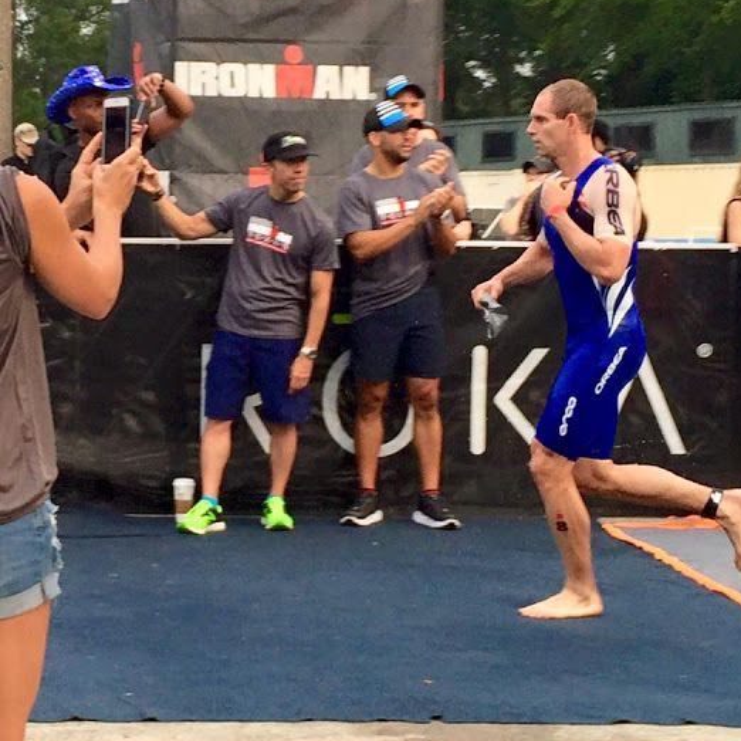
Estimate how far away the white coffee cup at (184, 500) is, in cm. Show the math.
Edge pixels: (176, 477), (178, 522)
Real size: about 21.4 cm
Apparent size = sqrt((178 - 176)^2 + (522 - 477)^2) = 45 px
Focal length: about 1900 px
Depth = focal length * real size / apparent size = 1900 * 21.4 / 45 = 903.6 cm
